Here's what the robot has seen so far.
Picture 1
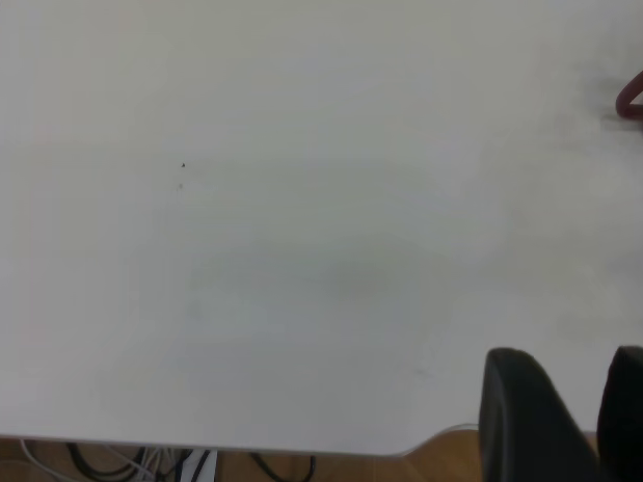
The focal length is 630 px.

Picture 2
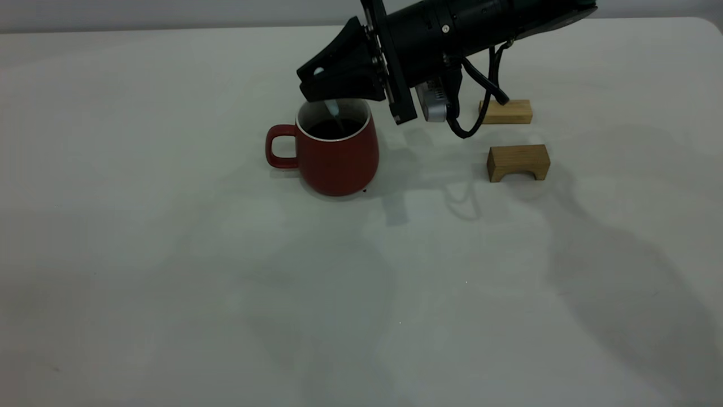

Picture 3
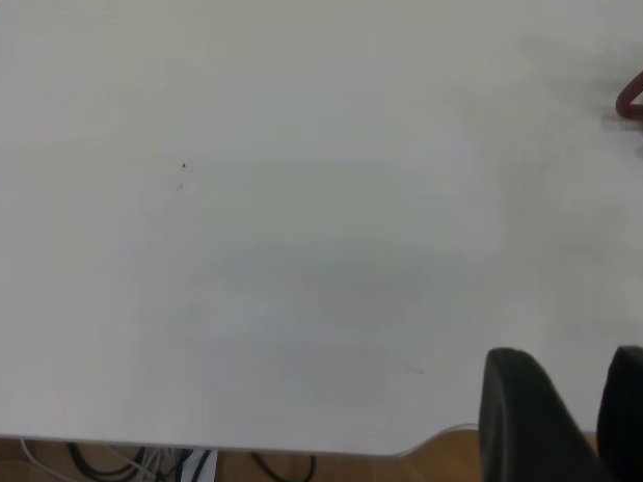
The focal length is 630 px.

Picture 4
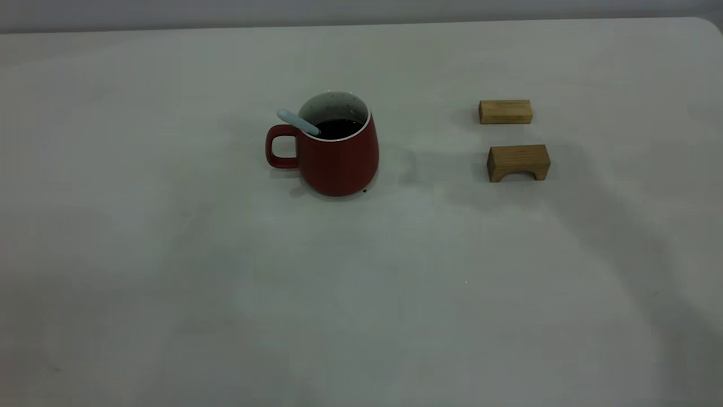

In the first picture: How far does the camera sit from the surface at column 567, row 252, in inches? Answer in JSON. {"result_in": 20.1}
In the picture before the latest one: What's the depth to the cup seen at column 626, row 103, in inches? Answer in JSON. {"result_in": 21.8}
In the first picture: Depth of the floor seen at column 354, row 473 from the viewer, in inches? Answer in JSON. {"result_in": 51.7}
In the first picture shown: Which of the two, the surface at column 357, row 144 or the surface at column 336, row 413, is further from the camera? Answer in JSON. {"result": "surface at column 357, row 144"}
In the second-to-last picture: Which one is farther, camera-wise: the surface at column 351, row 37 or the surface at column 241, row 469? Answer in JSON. {"result": "surface at column 241, row 469"}
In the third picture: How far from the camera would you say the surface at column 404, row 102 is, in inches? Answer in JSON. {"result_in": 23.0}
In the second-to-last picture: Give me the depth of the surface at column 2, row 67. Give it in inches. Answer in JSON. {"result_in": 24.4}
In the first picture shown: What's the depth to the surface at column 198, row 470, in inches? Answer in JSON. {"result_in": 52.4}
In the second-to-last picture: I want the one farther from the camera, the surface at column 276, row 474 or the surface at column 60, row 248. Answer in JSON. {"result": "surface at column 276, row 474"}
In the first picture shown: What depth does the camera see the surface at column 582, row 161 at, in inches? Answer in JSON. {"result_in": 21.6}
